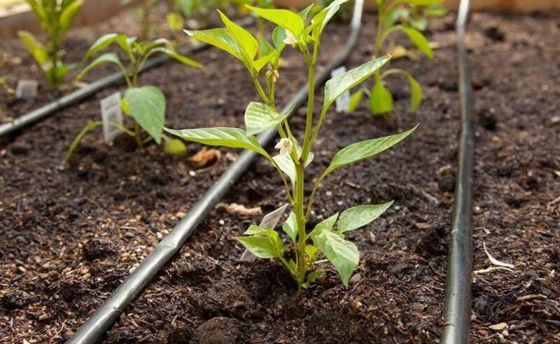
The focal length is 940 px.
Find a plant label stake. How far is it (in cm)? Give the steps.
Pixel: (267, 225)
Opposite edges: (243, 260), (285, 204)
Size in pixels = sqrt((285 - 243)**2 + (260 - 204)**2) = 70 px
True size ~ 7.0 cm
Depth = focal length * true size / size in pixels = 940 * 7.0 / 70 = 94.0 cm
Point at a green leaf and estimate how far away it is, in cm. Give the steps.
Pixel: (221, 138)
Opposite edges: (165, 129), (267, 153)
Size in pixels = sqrt((267 - 165)**2 + (153 - 129)**2) = 105 px
True size ~ 8.9 cm
Depth = focal length * true size / size in pixels = 940 * 8.9 / 105 = 79.7 cm
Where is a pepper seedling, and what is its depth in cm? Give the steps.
Pixel: (135, 94)
Opposite edges: (128, 36), (142, 146)
Size in pixels = sqrt((142 - 128)**2 + (146 - 36)**2) = 111 px
True size ~ 13.0 cm
Depth = focal length * true size / size in pixels = 940 * 13.0 / 111 = 110.1 cm
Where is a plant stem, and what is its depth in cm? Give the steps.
Pixel: (300, 225)
Opposite edges: (299, 164), (300, 289)
Size in pixels = sqrt((300 - 299)**2 + (289 - 164)**2) = 125 px
True size ~ 11.6 cm
Depth = focal length * true size / size in pixels = 940 * 11.6 / 125 = 87.2 cm
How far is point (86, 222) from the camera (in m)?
1.041
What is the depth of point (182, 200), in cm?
109.5
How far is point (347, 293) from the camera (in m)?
0.886
